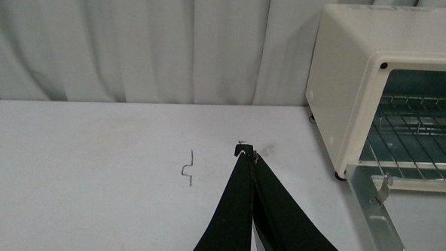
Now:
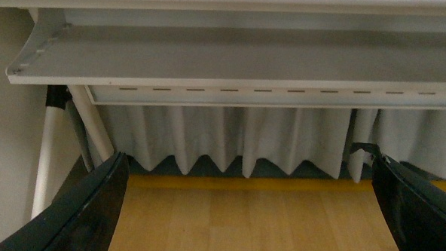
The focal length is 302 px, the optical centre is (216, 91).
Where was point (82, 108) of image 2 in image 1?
hidden
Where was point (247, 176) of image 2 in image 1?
hidden
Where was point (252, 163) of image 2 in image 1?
hidden
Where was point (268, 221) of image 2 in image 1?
hidden
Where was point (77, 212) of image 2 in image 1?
on the gripper
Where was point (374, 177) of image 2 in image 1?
on the gripper
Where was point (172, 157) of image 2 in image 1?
hidden
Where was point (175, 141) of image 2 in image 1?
hidden
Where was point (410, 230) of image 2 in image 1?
on the gripper
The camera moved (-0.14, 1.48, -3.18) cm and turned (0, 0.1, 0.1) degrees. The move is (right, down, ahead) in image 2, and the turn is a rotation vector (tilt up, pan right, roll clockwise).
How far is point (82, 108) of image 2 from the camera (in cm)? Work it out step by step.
Match in image 1: hidden, so can't triangulate
Depth by eye ≈ 75.6 cm
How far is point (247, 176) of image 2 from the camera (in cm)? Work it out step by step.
Match in image 1: hidden, so can't triangulate
Depth by eye ≈ 92.5 cm
